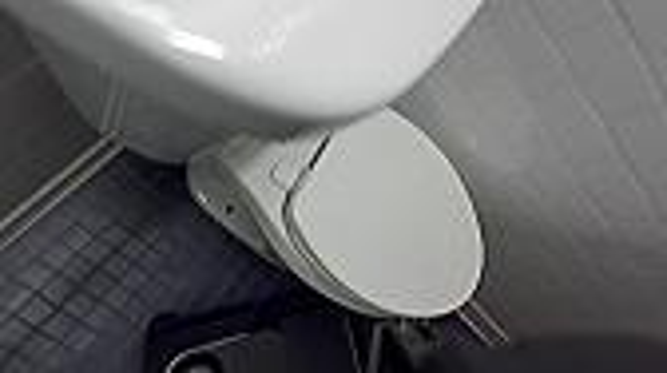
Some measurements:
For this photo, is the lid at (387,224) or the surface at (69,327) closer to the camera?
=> the lid at (387,224)
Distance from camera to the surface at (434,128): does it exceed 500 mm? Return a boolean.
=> true
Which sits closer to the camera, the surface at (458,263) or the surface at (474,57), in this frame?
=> the surface at (474,57)
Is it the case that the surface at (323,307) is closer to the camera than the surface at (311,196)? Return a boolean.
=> false
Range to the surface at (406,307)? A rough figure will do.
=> 631 mm
